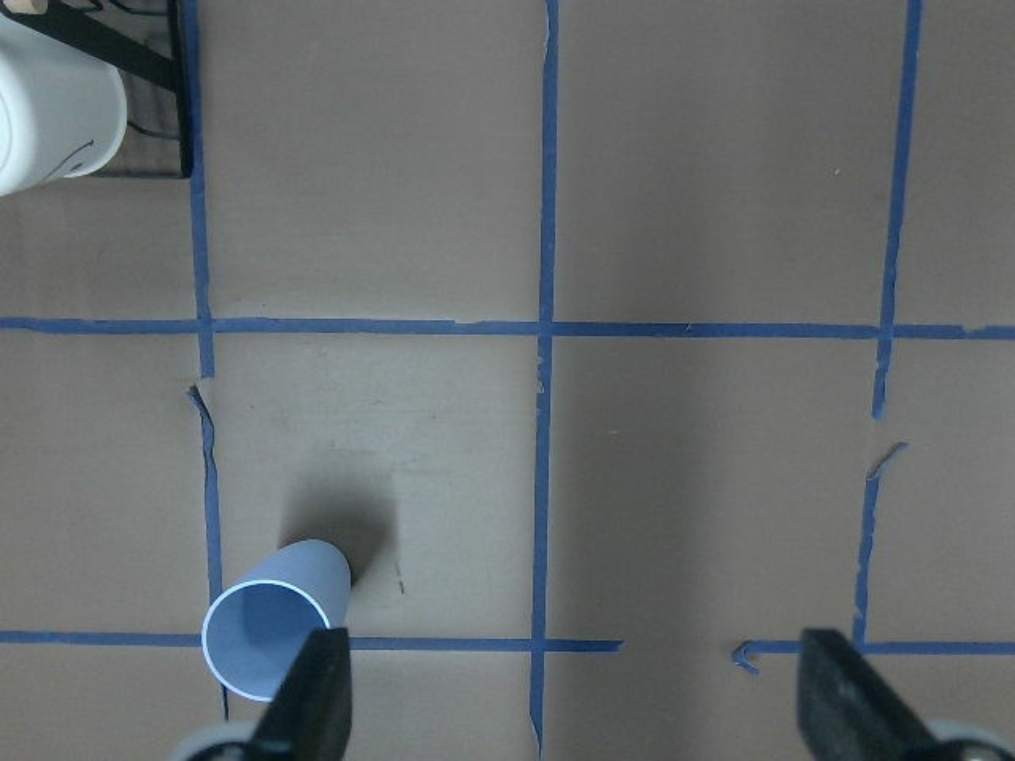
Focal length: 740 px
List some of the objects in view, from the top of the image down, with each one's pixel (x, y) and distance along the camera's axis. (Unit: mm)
- black metal rack: [146, 40], 488 mm
- white cylindrical container: [64, 110], 375 mm
- white cylindrical container: [254, 631], 496 mm

